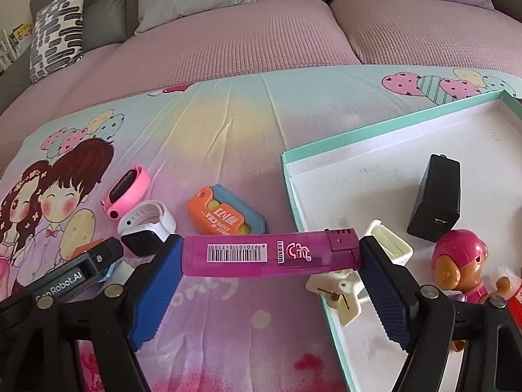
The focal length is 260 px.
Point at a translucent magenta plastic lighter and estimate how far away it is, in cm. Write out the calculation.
Pixel: (271, 254)
Edges: (269, 234), (271, 277)
Apparent size = √((271 - 269)² + (277 - 234)²) = 43 px
True size ≈ 1.8 cm
Distance from the camera = focal length × true size / apparent size = 260 × 1.8 / 43 = 10.9 cm
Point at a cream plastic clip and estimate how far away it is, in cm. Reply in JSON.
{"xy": [343, 285], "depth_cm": 12.0}
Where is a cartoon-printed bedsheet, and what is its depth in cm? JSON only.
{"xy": [230, 130], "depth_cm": 28.8}
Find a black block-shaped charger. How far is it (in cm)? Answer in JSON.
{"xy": [437, 199], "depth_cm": 14.5}
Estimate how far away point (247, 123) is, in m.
0.29
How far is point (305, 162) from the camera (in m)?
0.22
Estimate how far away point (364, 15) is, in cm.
52.6
